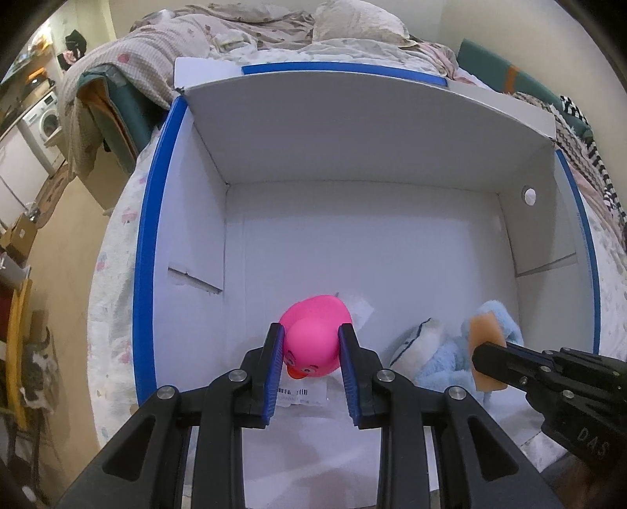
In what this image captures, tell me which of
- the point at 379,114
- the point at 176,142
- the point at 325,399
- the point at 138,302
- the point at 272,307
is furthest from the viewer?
the point at 272,307

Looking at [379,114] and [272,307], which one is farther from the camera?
[272,307]

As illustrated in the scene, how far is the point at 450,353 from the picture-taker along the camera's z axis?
0.511 ft

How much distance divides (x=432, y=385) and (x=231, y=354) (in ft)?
0.54

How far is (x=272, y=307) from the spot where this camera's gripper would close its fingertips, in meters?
0.08

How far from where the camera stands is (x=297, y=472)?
0.15m

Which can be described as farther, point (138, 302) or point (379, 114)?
point (379, 114)

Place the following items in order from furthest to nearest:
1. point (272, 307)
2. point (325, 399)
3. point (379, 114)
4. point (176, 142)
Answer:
point (272, 307) → point (325, 399) → point (379, 114) → point (176, 142)

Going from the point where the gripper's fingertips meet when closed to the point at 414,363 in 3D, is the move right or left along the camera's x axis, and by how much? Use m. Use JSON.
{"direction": "right", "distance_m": 0.077}

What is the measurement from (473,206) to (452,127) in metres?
0.12

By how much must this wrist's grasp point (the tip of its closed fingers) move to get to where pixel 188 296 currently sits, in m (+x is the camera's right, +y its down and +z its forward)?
(-0.074, -0.017, 0.003)

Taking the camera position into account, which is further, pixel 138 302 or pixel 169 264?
pixel 169 264

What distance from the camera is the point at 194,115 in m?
0.13

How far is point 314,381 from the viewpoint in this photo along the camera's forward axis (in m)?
0.17

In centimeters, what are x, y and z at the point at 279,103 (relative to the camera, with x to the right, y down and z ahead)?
(-2.0, -10.7, 13.1)

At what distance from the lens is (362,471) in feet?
0.49

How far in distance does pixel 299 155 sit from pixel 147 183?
0.13m

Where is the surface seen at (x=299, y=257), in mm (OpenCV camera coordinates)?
(-10, -8, 210)

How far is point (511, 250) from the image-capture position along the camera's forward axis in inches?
8.56

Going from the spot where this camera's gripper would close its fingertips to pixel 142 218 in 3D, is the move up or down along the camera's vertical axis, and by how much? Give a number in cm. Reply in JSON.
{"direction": "up", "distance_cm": 5.7}

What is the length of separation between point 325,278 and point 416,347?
0.10 m

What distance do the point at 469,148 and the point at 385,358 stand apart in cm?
20.3

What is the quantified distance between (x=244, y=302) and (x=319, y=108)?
16.4cm

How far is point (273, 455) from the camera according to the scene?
15.6cm

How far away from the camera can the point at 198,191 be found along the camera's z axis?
0.15 metres

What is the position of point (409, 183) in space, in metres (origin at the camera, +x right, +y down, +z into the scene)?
(0.104, -0.088, 0.230)

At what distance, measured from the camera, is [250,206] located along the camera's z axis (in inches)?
8.66
